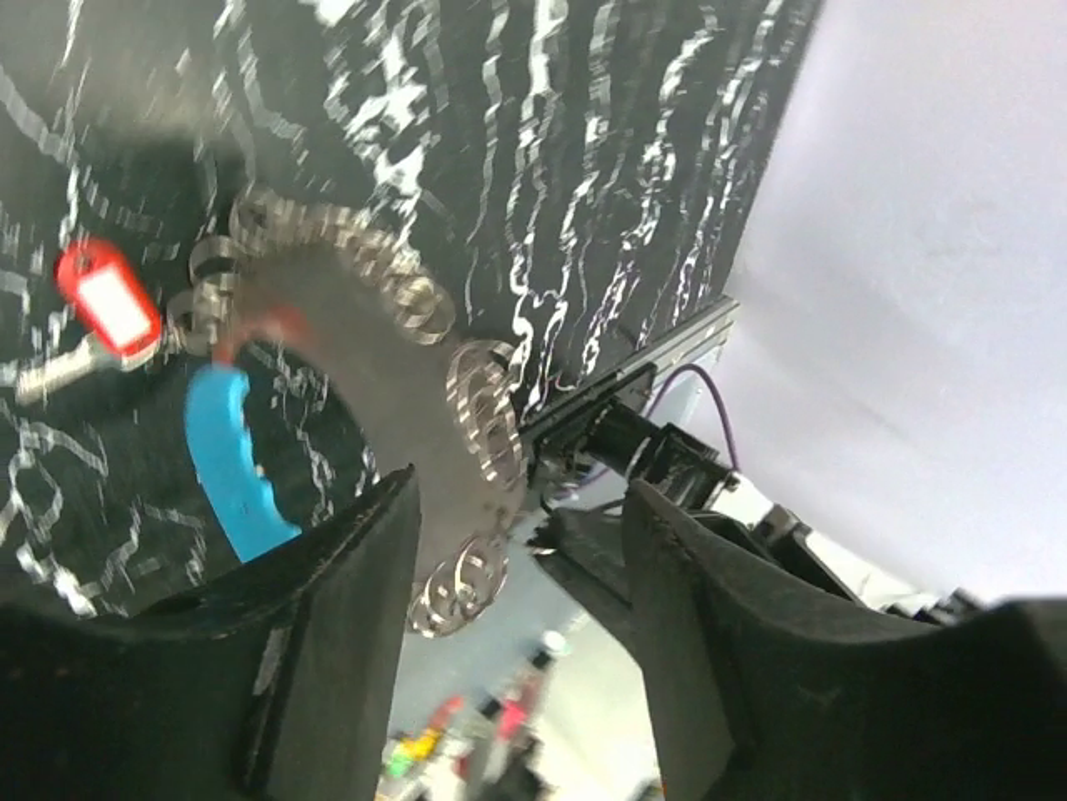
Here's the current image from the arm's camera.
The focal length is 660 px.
I'm curious how wide the red key is.
24 mm

how long is the thing, the red key
48 mm

